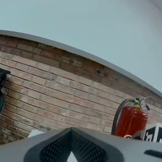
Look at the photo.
- distant one of the fire extinguisher at column 131, row 120, the spot at column 141, row 63: the spot at column 141, row 63
- est. distance the fire extinguisher at column 131, row 120 to the spot at column 58, row 20: 74.9 cm
- shallower of the spot at column 75, row 34 and the spot at column 55, row 78: the spot at column 75, row 34
- viewer distance to the spot at column 58, row 20: 52.2 cm
- camera-to-spot at column 112, row 22 distance: 62.9 cm
- the spot at column 82, row 32 observed depth: 55.6 cm
- estimated depth of the spot at column 53, row 158: 6.0 cm
- true distance the spot at column 82, row 32 to the spot at column 55, row 78: 39.9 cm
